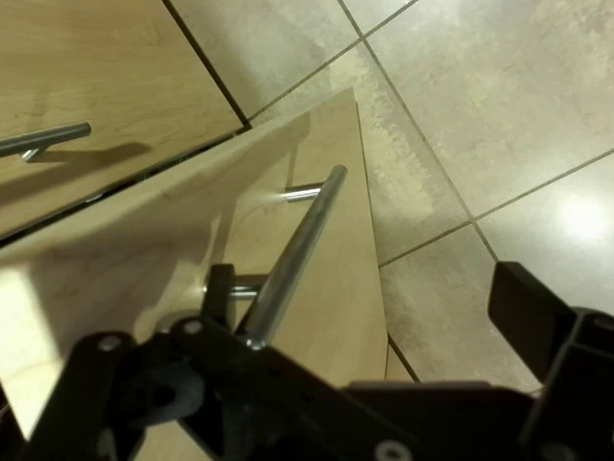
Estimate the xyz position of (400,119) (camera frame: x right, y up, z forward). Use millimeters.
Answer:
(151, 181, 774)

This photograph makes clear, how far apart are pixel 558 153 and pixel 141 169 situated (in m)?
0.63

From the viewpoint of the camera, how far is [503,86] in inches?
28.76

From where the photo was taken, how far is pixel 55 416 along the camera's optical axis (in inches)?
3.25

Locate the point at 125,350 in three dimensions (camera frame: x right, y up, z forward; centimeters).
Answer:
(-4.0, -2.7, 10.2)

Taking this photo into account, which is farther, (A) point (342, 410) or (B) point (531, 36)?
(B) point (531, 36)

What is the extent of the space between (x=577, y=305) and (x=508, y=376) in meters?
0.18

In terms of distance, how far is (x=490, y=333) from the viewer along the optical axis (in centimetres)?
86.8

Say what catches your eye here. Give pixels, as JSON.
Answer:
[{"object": "light wood cabinet door", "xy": [121, 250]}]

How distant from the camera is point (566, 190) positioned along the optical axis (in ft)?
2.50

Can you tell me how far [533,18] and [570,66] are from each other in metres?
0.09

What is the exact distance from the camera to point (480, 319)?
0.86 metres

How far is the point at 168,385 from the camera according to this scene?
0.11m

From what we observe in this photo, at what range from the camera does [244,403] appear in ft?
0.29

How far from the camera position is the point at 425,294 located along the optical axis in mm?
868

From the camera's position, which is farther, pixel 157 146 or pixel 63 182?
pixel 157 146

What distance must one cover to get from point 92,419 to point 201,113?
567mm

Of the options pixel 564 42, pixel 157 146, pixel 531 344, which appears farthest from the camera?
pixel 564 42
